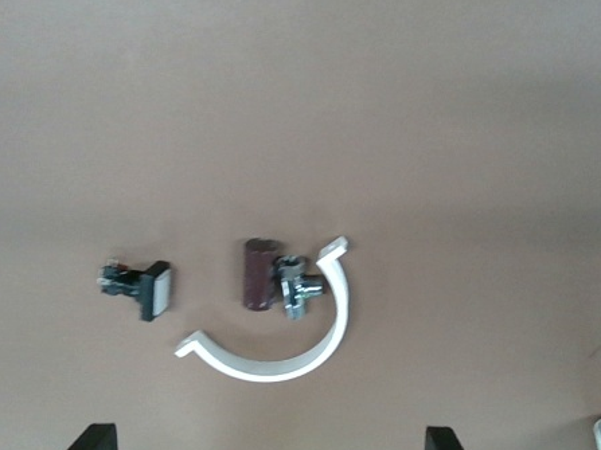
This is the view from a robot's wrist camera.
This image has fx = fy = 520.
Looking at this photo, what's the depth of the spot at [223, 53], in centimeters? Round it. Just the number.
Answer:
42
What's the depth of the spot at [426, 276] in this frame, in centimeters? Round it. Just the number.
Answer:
48
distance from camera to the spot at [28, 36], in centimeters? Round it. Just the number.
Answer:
43
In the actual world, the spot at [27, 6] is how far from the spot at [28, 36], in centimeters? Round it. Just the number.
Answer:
2
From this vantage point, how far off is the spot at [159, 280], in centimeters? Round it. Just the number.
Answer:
47
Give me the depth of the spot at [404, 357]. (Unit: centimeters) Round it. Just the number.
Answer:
51
